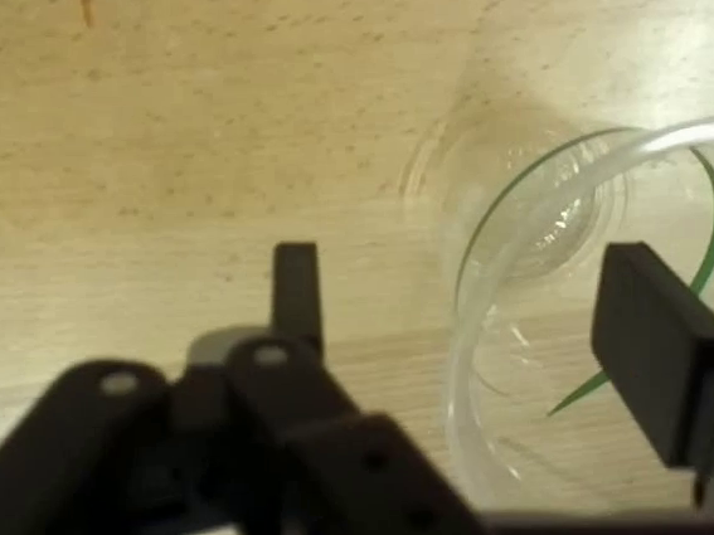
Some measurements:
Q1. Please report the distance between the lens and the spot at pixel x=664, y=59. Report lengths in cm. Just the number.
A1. 26.3

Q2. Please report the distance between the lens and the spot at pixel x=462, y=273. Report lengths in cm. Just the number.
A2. 27.7

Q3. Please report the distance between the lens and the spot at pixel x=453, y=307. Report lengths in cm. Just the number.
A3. 28.1

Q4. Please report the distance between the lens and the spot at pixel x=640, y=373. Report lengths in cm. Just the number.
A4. 15.9

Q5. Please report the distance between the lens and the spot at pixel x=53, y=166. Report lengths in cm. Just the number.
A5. 24.7

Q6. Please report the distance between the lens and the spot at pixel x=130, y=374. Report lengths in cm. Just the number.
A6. 11.6

